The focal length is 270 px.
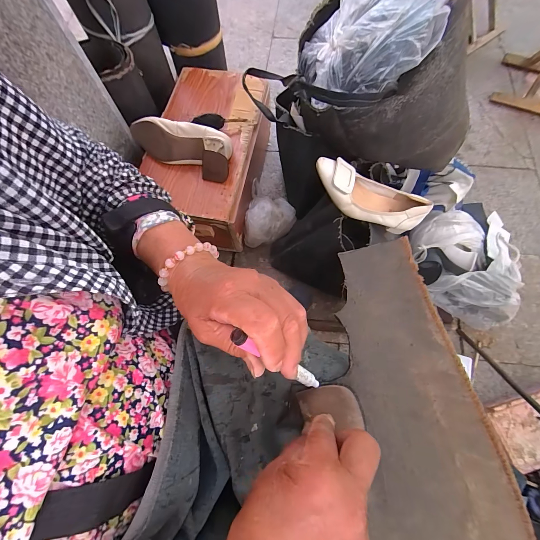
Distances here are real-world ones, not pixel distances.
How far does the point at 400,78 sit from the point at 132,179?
413mm

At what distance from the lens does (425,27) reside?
1.218 feet

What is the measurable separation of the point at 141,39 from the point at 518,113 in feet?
3.532

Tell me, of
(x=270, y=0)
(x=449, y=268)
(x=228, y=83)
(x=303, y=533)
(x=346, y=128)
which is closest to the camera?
(x=303, y=533)

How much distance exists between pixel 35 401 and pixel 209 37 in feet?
3.241

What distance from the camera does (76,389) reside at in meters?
0.171

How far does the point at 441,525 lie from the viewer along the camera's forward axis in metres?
0.209

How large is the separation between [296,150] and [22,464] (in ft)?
2.077

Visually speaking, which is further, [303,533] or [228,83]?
[228,83]

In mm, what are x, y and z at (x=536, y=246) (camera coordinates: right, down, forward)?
(685, -60, 704)

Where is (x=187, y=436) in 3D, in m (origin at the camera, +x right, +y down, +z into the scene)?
(-0.068, 0.137, 0.226)

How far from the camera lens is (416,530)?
0.691ft

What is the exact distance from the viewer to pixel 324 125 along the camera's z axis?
50.2 cm

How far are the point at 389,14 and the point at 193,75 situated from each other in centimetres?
57.8

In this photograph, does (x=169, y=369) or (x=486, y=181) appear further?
(x=486, y=181)

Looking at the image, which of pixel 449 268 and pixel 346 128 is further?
pixel 449 268

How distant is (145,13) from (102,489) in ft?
3.152

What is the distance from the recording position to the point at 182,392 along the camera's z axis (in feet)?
0.769

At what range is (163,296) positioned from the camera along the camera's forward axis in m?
0.299

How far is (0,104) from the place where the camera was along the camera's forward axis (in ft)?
0.608

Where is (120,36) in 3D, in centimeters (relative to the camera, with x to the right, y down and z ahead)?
(-35.4, -55.3, 65.1)

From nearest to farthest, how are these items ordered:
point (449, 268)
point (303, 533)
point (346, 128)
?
point (303, 533)
point (346, 128)
point (449, 268)

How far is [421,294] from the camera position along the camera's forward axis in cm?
25.9
